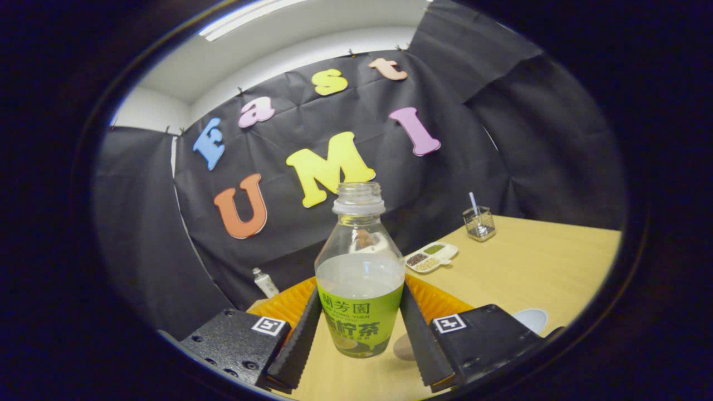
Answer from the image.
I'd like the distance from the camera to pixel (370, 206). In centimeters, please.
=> 9.7
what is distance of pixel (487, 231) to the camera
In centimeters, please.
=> 46.1
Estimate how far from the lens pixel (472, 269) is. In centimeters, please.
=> 36.2
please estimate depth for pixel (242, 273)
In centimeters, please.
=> 68.7
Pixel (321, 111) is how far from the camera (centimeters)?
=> 77.3
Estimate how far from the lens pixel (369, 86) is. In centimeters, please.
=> 78.4
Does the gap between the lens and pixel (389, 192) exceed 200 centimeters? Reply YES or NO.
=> NO
